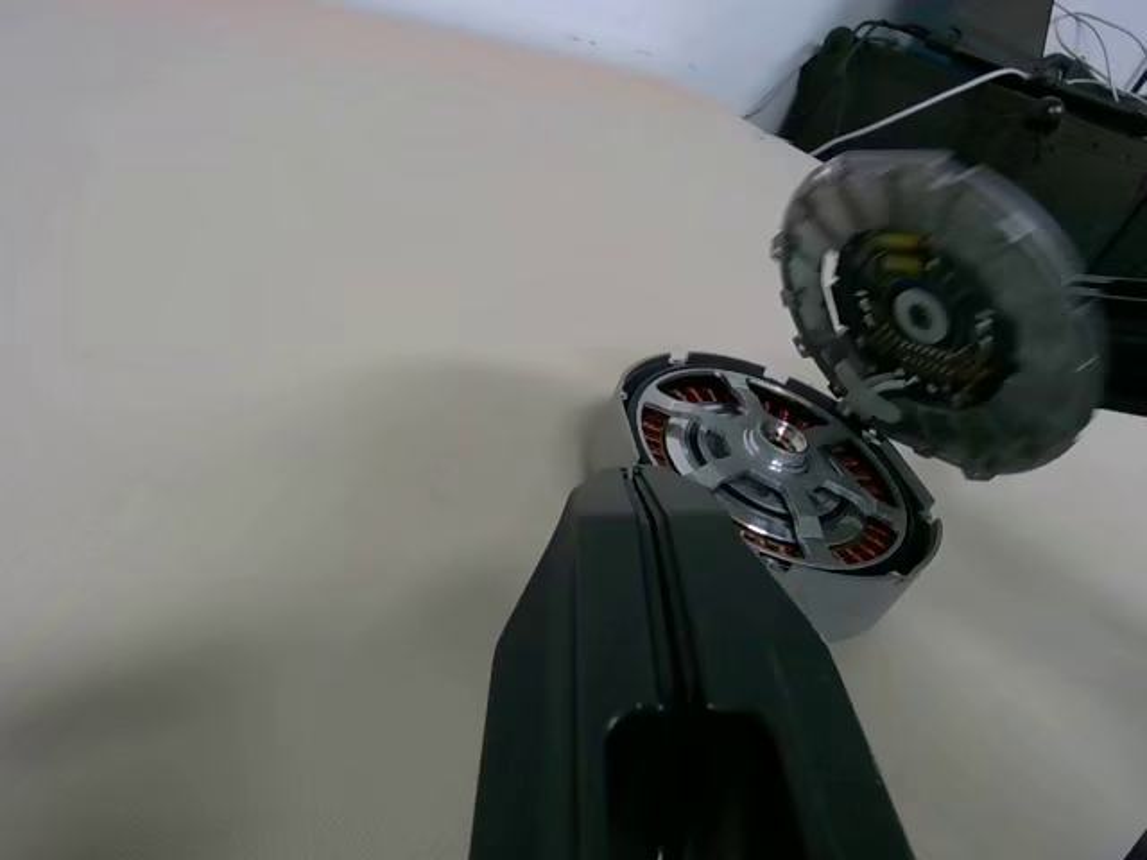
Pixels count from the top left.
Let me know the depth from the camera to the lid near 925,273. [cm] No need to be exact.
16 centimetres
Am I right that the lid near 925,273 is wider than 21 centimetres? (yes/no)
no
